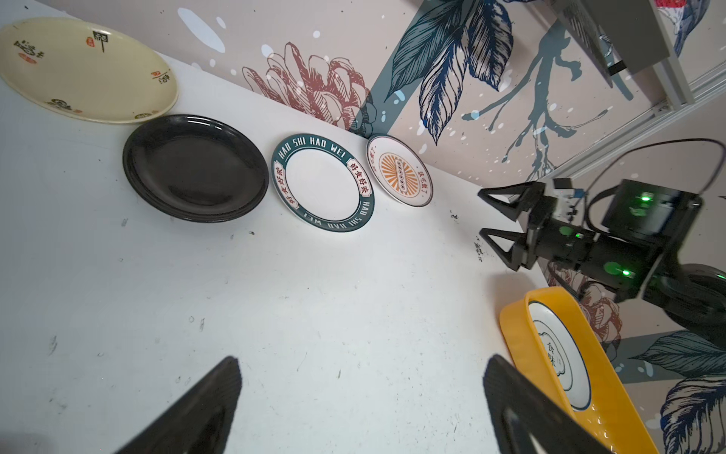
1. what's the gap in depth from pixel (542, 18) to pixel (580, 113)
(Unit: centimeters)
17.9 cm
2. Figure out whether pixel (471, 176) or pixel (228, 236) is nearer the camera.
pixel (228, 236)
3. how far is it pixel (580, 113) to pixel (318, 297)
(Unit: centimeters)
73.5 cm
